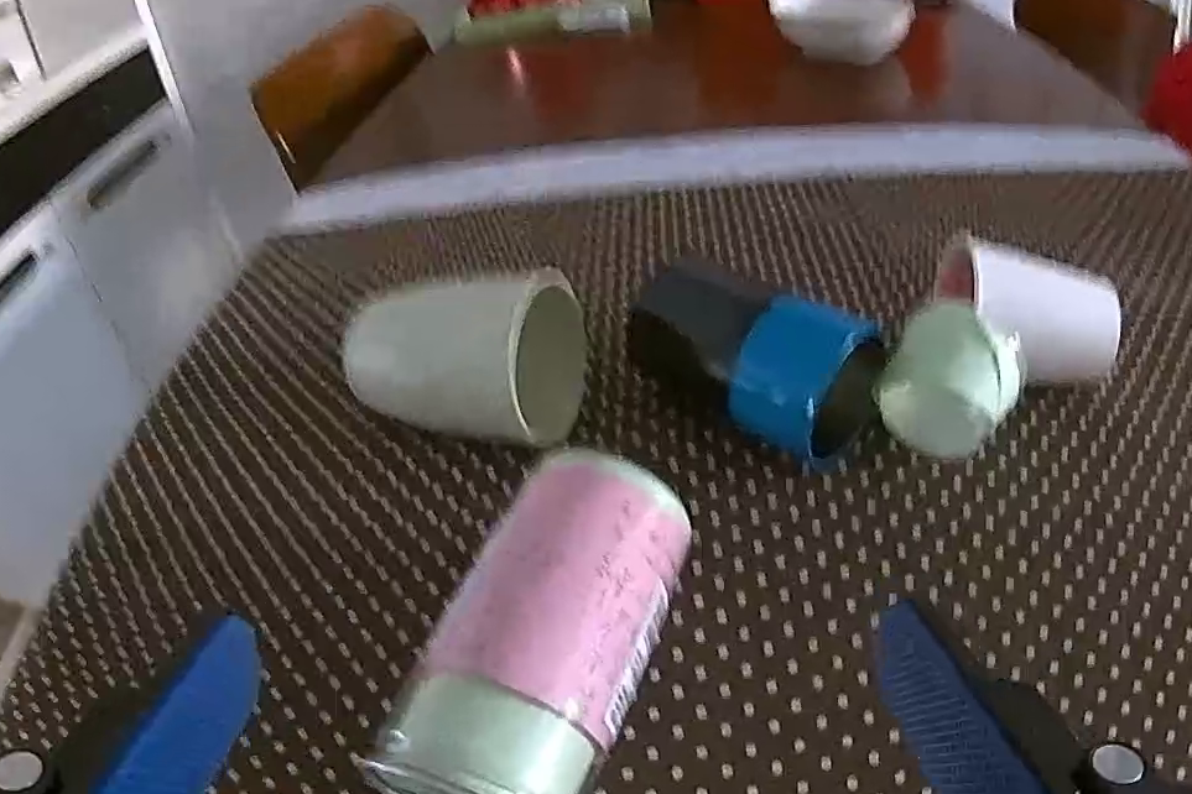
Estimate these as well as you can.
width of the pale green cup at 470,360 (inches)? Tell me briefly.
The pale green cup at 470,360: about 3.1 inches.
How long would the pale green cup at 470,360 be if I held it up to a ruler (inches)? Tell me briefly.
5.0 inches or so.
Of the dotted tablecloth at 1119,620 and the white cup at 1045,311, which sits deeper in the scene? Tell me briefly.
The white cup is further.
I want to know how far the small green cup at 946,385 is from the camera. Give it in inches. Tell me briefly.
Close to 11.9 inches.
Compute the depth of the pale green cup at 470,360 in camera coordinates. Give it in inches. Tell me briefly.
13.5 inches or so.
